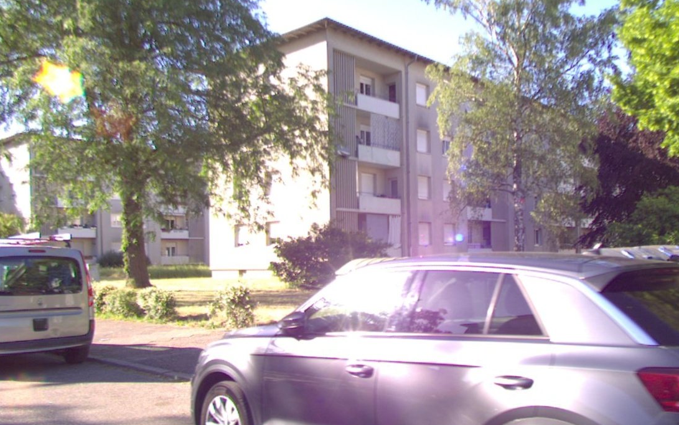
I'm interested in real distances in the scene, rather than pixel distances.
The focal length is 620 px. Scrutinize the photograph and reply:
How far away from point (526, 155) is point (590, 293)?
80.9 ft

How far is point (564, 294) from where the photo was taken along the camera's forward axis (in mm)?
2751

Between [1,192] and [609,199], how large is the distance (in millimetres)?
57904

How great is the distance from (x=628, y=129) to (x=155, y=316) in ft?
105

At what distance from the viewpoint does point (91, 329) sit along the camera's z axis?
9632mm

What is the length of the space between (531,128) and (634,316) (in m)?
26.3

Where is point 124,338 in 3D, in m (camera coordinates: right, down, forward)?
(-3.96, 2.30, 11.87)

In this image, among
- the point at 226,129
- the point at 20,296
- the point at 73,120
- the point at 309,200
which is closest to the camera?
the point at 20,296

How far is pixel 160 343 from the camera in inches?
440

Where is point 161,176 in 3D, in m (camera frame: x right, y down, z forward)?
(-5.28, -1.02, 19.41)

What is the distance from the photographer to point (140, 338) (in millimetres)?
11807

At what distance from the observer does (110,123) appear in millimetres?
19385

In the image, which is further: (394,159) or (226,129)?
(394,159)

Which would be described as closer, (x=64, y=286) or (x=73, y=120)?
(x=64, y=286)

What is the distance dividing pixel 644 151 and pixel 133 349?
37.9 metres

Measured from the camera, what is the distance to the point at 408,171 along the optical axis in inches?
1440

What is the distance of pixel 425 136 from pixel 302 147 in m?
10.7

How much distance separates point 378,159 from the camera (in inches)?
1389

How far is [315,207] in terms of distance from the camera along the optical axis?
27503 mm

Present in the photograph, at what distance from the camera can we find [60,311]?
9.34 metres

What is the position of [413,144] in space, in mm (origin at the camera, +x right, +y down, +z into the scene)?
(4502, -3928, 37272)

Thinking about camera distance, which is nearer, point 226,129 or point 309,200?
point 226,129

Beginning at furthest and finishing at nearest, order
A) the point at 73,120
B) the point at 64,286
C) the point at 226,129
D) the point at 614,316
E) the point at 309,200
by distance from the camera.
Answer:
1. the point at 309,200
2. the point at 226,129
3. the point at 73,120
4. the point at 64,286
5. the point at 614,316
